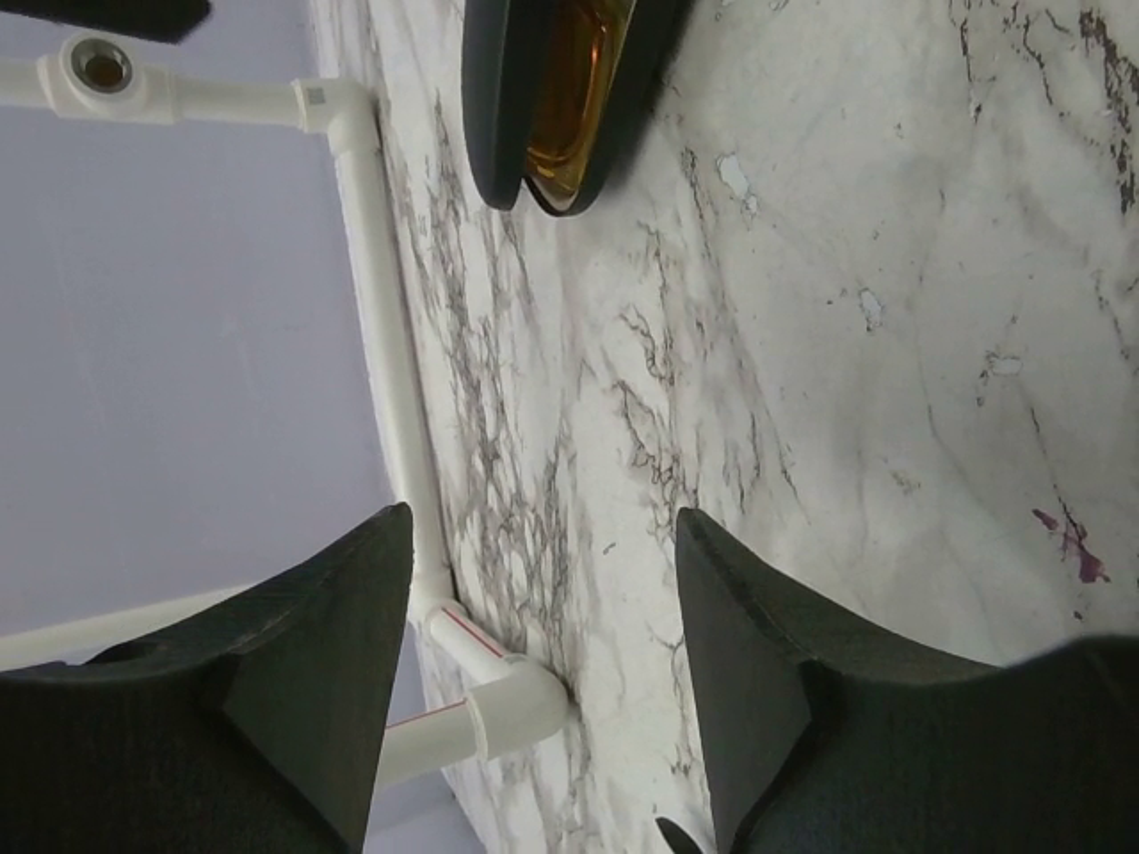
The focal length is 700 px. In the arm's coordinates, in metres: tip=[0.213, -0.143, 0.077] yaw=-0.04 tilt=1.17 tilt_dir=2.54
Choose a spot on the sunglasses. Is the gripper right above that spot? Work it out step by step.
Sunglasses: pixel (573, 88)
Spot straight below the gripper: (788, 466)
Error right in the picture ≈ -0.066 m
Error up in the picture ≈ 0.092 m
Picture right, in the arm's axes = (cos(yaw), sin(yaw)) = (cos(-0.04), sin(-0.04)) = (0.999, -0.040)
Picture up, in the arm's axes = (-sin(yaw), cos(yaw)) = (0.040, 0.999)
Move = error right · picture right + error up · picture up = -0.066 · (0.999, -0.040) + 0.092 · (0.040, 0.999) = (-0.062, 0.095) m
Target = tip + move = (0.213, -0.143) + (-0.062, 0.095) = (0.151, -0.048) m
Length of the move = √((-0.062)² + 0.095²) = 0.113 m
Lined up (within 0.02 m)? 0.113 ≥ 0.02, so no
